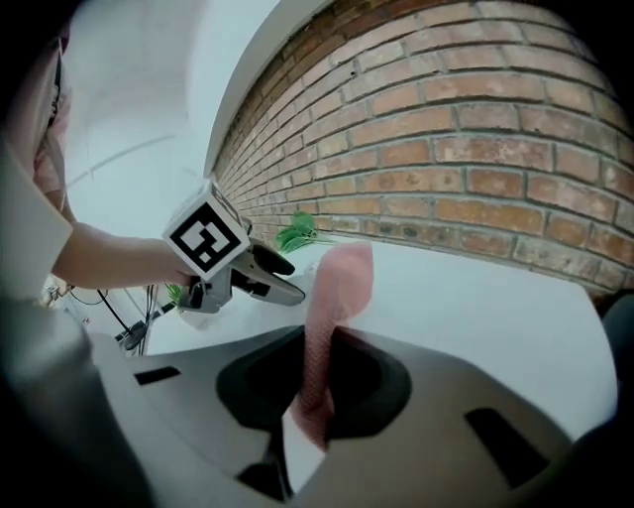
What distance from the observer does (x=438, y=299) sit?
0.184 meters

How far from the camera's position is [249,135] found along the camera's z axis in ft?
2.093

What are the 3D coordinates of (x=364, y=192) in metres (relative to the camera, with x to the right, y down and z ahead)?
(0.123, -0.151, 0.367)

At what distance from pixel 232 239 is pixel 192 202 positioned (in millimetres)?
49

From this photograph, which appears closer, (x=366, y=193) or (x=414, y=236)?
(x=414, y=236)

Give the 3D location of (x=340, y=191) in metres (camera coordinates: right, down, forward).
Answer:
(0.069, -0.173, 0.421)

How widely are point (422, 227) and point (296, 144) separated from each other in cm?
46.7

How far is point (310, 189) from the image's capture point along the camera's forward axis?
0.504 metres

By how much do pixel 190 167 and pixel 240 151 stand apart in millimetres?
1416

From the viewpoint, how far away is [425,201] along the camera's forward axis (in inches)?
10.53

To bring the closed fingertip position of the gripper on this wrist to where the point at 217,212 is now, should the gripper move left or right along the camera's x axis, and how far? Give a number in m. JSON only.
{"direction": "left", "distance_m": 0.082}

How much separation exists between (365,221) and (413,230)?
0.133 m

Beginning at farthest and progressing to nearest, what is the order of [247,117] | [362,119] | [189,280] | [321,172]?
[247,117] → [321,172] → [362,119] → [189,280]

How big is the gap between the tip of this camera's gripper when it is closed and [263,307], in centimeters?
18.3

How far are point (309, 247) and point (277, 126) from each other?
0.487 m

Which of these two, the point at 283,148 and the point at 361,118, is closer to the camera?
the point at 361,118

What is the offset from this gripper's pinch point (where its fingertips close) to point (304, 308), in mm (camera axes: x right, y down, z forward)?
(-13, 42, 132)

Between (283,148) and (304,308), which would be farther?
(283,148)

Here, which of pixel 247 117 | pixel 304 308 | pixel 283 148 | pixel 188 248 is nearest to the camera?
pixel 188 248

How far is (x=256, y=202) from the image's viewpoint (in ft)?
2.972

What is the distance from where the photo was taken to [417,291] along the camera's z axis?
8.33 inches

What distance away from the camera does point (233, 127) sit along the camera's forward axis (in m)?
0.731

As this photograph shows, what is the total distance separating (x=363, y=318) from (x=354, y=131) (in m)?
0.404

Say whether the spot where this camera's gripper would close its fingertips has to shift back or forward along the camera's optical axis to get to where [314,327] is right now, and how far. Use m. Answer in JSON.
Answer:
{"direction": "back", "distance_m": 0.019}

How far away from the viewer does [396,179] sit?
0.291 meters

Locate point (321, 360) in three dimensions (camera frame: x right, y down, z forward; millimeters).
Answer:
(3, 68, 81)

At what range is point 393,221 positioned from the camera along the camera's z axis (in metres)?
0.341
